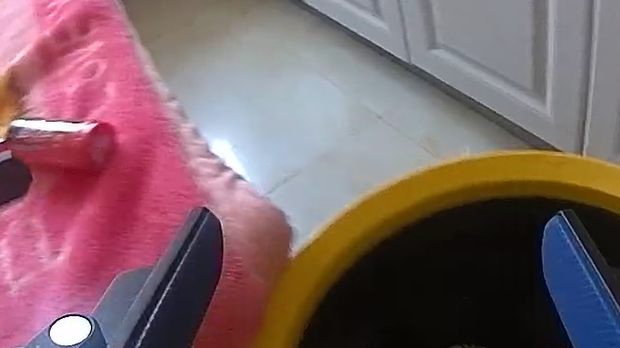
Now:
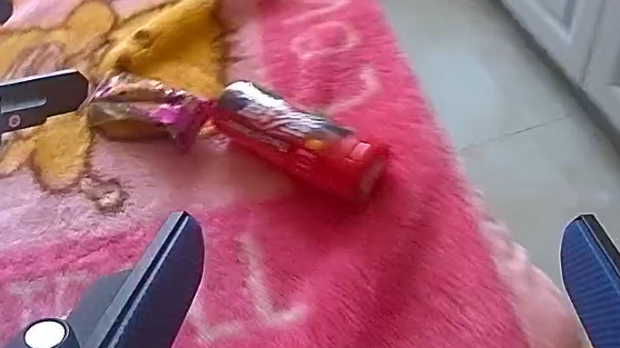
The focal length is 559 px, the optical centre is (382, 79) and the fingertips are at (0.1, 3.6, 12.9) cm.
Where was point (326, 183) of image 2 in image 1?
[72, 162]
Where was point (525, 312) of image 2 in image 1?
[220, 208]
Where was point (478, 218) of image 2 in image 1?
[187, 156]
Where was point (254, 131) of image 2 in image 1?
[28, 146]
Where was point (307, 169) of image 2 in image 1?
[60, 157]
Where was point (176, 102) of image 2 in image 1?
out of view
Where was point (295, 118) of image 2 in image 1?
[50, 128]
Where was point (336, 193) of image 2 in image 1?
[79, 167]
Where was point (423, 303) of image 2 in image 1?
[142, 220]
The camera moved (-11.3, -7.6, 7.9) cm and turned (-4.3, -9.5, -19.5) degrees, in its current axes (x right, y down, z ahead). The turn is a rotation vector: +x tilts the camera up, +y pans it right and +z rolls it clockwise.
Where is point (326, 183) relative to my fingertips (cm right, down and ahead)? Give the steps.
In image 1: (72, 162)
Lens distortion: noticeable, but triangulation still works here
With the camera's turn undone = (72, 162) rotated by (4.3, 9.5, 19.5) degrees = (181, 31)
Shift in y = 31 - 183 = -152 px
Pixels from centre = 31 - 79 = -48 px
Depth = (focal length * move down - pixels from centre * move ahead) / shift = (559 * (-7.6) - (-48) * 7.9) / (-152) = (-4248.4 - (-379.2)) / (-152) = -3869.2 / (-152) = 25.5 cm
Right of the camera ≈ -2.6 cm
Down from the camera ≈ 4.9 cm
Offset = (right, down, depth) - fingertips = (-2.6, 4.9, 25.5) - (0.1, 3.6, 12.9) = (-2.7, 1.3, 12.6) cm
If I closed now, would that point be between the fingertips? no
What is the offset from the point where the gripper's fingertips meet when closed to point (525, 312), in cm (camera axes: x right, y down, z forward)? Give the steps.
In image 1: (220, 208)
Lens distortion: too large to triangulate
Depth by eye ≈ 21.9 cm
Right of the camera ≈ 6.1 cm
Down from the camera ≈ 10.0 cm
Offset = (right, down, depth) - fingertips = (6.1, 10.0, 21.9) - (0.1, 3.6, 12.9) = (6.0, 6.4, 9.0) cm
If I closed now, would that point be between the fingertips? no
